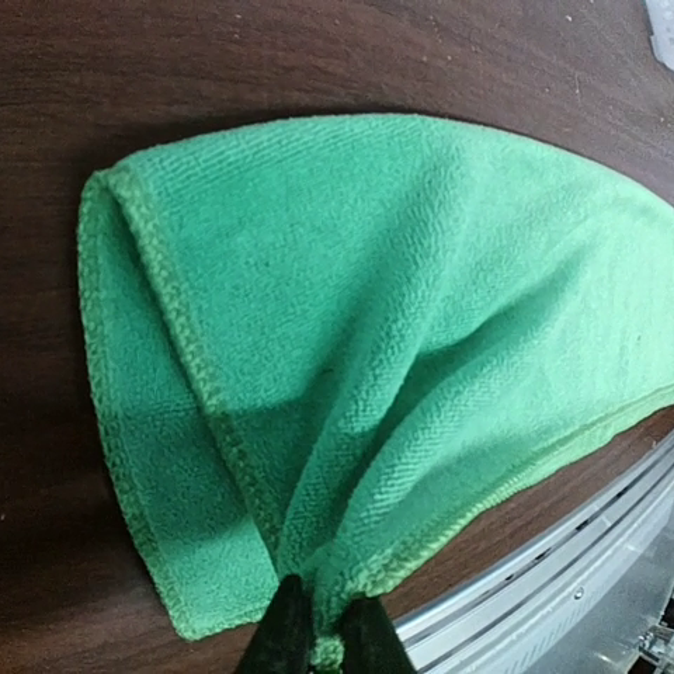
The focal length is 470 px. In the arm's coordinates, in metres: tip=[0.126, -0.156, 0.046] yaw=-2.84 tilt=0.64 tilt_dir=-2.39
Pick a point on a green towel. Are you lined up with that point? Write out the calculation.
Green towel: at (362, 323)
Where the gripper would land if lowered vertically: (276, 549)
Gap right in the image ~ 0.033 m
Gap up in the image ~ 0.053 m
Image right, in the arm's axes = (cos(yaw), sin(yaw)) = (cos(-2.84), sin(-2.84)) = (-0.955, -0.297)
Image up, in the arm's axes = (-sin(yaw), cos(yaw)) = (0.297, -0.955)
Move = gap right * image right + gap up * image up = 0.033 * (-0.955, -0.297) + 0.053 * (0.297, -0.955) = (-0.016, -0.060) m
Goal = tip + move = (0.126, -0.156) + (-0.016, -0.060) = (0.110, -0.216) m
Distance to move = sqrt((-0.016)**2 + (-0.060)**2) = 0.062 m
Lined up (within 0.02 m)? 0.062 >= 0.02, so no
